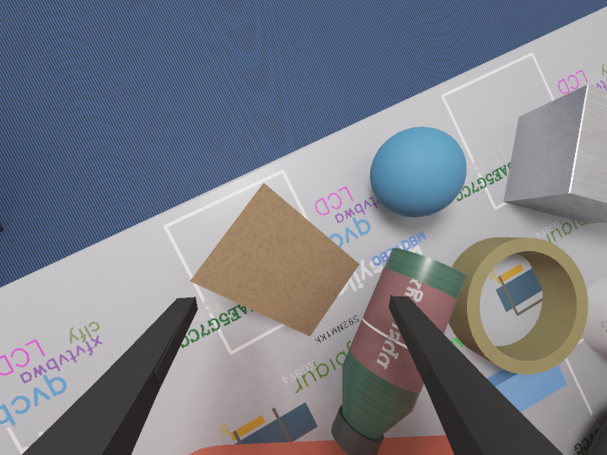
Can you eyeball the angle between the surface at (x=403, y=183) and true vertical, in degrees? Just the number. 41
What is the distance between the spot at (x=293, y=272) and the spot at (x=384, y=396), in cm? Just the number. 8.5
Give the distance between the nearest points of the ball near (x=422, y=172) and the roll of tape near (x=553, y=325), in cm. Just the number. 4.8
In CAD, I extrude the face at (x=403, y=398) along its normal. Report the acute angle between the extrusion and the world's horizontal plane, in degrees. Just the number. 81
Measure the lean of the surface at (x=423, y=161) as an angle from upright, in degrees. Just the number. 67
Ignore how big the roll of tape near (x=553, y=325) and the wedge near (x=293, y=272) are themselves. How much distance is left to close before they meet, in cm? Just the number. 7.0
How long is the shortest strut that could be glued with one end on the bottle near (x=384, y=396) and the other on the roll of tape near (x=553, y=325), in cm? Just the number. 1.1
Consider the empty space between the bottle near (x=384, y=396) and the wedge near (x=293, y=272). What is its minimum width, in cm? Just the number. 1.7
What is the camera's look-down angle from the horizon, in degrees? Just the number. 83
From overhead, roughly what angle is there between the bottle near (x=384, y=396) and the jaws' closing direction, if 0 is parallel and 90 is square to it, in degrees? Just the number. 66
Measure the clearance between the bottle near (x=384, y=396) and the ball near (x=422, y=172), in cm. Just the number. 2.1
